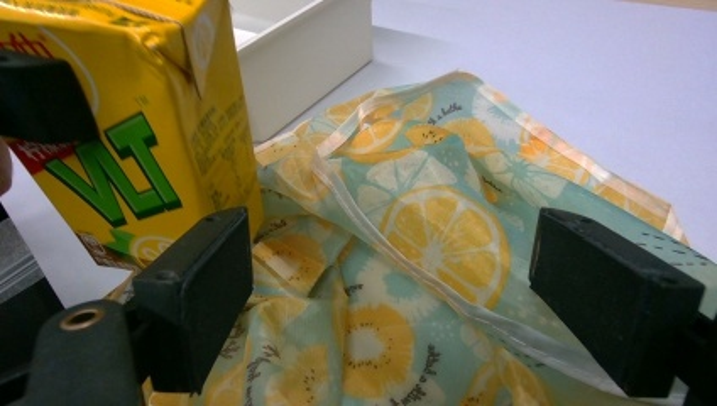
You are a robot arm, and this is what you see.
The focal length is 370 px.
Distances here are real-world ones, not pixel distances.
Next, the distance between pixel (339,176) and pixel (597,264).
92 mm
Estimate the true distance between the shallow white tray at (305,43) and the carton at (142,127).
207 mm
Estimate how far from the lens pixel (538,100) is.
277 mm
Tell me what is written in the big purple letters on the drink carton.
The big letters on the carton are green, not purple, and they read "VLT" or something close to it.
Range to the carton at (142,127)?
101 mm
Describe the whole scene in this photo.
A thin, crumpled, fruit-patterned item with pale edging lies on a white surface, with a yellow drink carton standing to its left and a white box or tray behind. Black gripper parts come into view from the left and right edges.
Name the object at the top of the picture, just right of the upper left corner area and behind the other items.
It is a white open box or tray.
